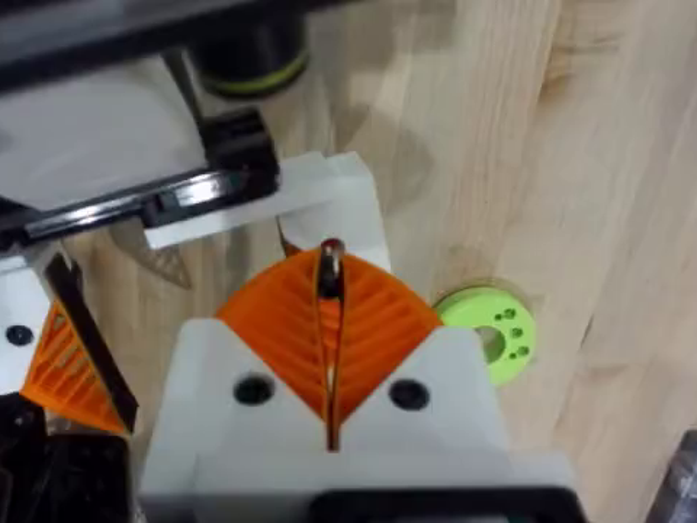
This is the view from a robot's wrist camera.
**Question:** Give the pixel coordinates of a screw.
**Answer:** x=333, y=266

